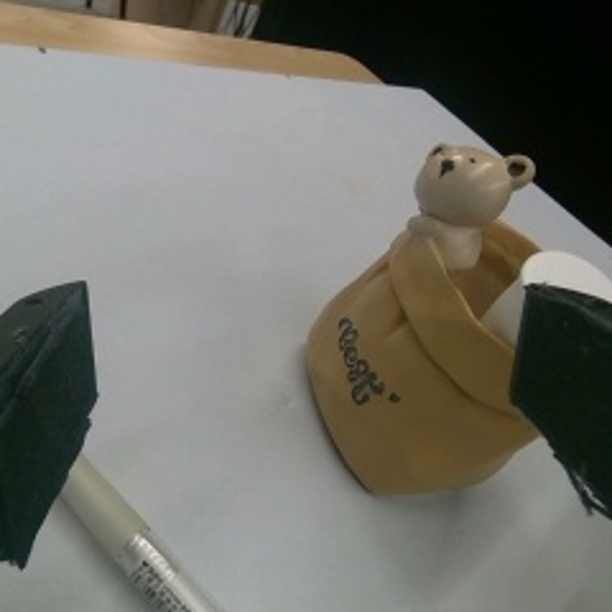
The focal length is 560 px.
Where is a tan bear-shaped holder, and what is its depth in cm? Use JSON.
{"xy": [422, 383], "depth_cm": 16.3}
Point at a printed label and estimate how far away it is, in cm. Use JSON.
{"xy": [128, 552], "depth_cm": 14.1}
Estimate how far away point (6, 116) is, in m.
0.26
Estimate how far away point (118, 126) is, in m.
0.29
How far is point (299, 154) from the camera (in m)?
0.35
